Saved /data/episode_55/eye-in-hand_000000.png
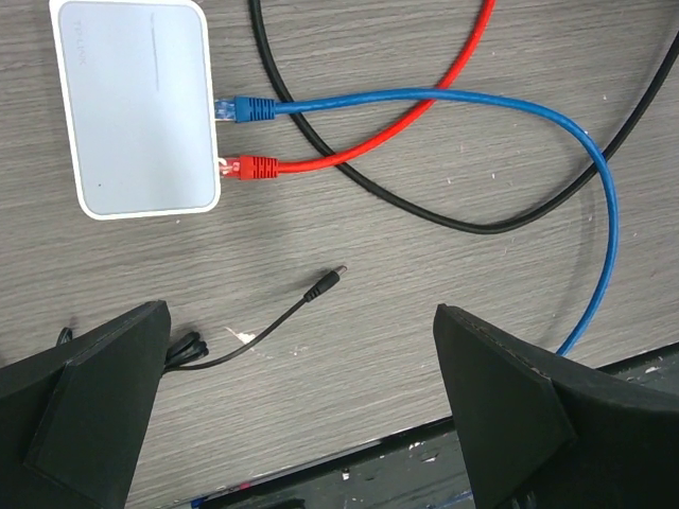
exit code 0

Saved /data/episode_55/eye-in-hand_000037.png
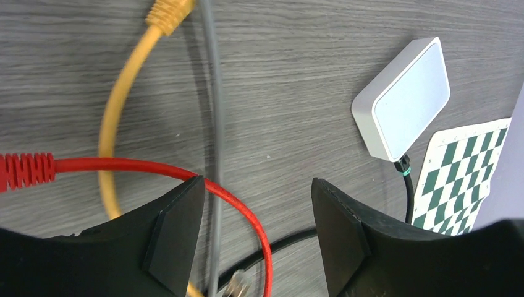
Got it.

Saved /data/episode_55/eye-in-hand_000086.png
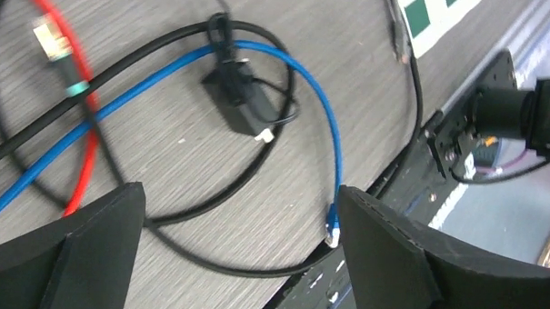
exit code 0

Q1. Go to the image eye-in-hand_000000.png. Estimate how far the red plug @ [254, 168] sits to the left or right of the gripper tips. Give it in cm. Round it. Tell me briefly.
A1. 3 cm to the left, approximately.

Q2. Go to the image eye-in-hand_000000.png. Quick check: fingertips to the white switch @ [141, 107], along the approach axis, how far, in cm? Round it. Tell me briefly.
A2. 12 cm in the pointing direction.

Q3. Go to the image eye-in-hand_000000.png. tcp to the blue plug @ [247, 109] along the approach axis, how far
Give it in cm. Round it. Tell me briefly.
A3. 13 cm forward.

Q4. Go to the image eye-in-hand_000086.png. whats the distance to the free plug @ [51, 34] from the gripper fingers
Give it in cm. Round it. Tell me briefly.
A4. I estimate 13 cm.

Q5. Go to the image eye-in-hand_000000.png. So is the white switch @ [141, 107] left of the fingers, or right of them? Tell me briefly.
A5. Left for the white switch @ [141, 107].

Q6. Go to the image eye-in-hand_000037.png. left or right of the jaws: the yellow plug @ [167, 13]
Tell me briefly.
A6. The yellow plug @ [167, 13]? left.

